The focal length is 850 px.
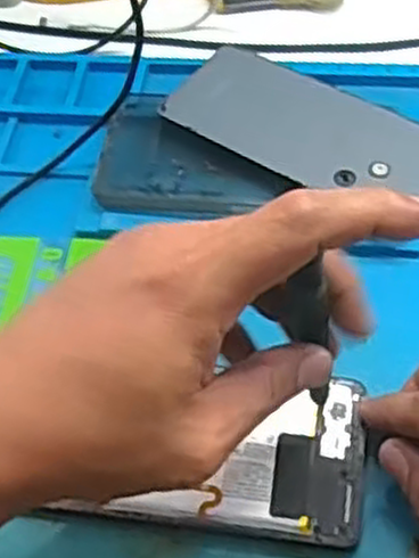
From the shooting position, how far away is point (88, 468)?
280 mm

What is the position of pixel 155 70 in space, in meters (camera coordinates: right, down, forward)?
(-0.035, -0.134, 0.532)

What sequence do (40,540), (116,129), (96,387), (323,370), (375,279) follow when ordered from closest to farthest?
(96,387) < (323,370) < (40,540) < (375,279) < (116,129)

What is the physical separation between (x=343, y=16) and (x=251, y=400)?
33.9cm

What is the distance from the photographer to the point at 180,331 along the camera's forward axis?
272 millimetres

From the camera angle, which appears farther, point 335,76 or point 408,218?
point 335,76

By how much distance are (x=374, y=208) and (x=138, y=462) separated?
0.11 metres

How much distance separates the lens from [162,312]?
27.3cm

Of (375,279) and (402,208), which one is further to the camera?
(375,279)

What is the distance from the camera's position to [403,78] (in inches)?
19.72

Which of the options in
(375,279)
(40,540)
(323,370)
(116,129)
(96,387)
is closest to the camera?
(96,387)

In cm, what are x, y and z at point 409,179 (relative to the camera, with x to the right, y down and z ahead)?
(10.7, -5.3, 44.7)

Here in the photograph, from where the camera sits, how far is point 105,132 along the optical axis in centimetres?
48.6

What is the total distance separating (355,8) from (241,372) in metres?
0.34

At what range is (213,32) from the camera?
551 millimetres

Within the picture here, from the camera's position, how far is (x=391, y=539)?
376 mm

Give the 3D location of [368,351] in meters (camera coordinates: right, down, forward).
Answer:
(0.078, 0.035, 0.421)

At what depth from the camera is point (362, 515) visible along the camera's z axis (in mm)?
380

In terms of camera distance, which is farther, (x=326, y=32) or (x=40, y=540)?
(x=326, y=32)

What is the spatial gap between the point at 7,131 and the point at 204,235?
287 millimetres

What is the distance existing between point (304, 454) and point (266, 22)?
298 millimetres

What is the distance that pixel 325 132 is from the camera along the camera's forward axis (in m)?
0.47

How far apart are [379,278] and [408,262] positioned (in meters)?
0.02
